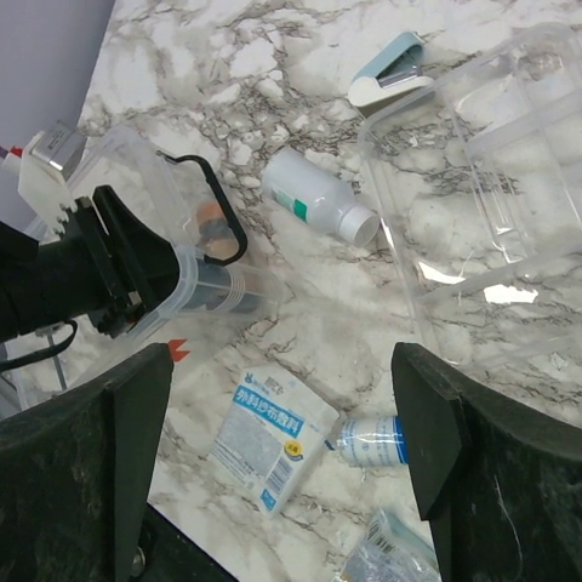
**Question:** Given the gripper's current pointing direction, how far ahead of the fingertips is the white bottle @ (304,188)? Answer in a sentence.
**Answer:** The approach depth from the fingertips to the white bottle @ (304,188) is about 214 mm.

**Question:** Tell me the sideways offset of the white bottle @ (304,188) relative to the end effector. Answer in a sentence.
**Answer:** The side-to-side move that centers the gripper on the white bottle @ (304,188) is 12 mm right.

